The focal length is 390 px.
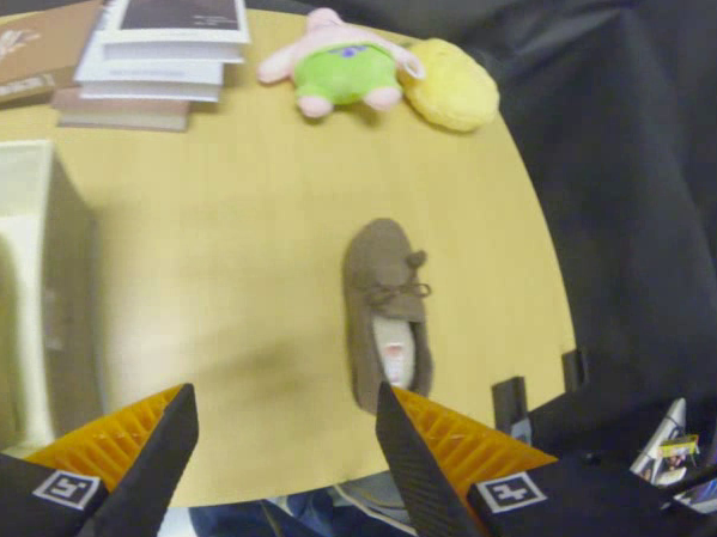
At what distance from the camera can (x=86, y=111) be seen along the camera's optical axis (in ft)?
1.096

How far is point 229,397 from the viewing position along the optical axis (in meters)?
0.348

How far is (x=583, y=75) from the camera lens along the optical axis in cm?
85.1

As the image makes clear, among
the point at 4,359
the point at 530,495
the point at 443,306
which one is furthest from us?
the point at 443,306

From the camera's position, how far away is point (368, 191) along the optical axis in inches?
19.68

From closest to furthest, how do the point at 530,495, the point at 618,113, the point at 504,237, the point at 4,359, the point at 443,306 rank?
the point at 530,495 < the point at 4,359 < the point at 443,306 < the point at 504,237 < the point at 618,113

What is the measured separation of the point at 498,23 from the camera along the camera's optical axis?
2.410 ft

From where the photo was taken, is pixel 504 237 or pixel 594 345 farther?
pixel 594 345

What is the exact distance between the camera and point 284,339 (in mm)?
392

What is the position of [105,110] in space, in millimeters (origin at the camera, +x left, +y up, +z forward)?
(282, 205, 344)

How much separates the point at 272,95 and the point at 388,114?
18.7cm

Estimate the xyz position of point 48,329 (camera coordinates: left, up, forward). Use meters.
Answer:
(0.186, -0.047, 0.182)

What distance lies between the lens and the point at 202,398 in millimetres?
337

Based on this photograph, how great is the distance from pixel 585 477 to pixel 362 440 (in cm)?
35.8

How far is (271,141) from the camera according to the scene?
0.464 metres

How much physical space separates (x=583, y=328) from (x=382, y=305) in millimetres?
984

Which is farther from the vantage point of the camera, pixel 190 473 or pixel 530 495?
pixel 190 473

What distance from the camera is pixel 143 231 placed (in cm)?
36.2

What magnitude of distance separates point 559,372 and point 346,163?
48.8 centimetres

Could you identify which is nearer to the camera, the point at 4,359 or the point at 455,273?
the point at 4,359

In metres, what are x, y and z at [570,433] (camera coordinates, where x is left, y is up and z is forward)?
(-0.746, -0.650, 1.091)

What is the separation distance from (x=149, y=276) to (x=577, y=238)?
1.108 m

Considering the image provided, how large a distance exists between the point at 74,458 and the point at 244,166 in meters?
0.420
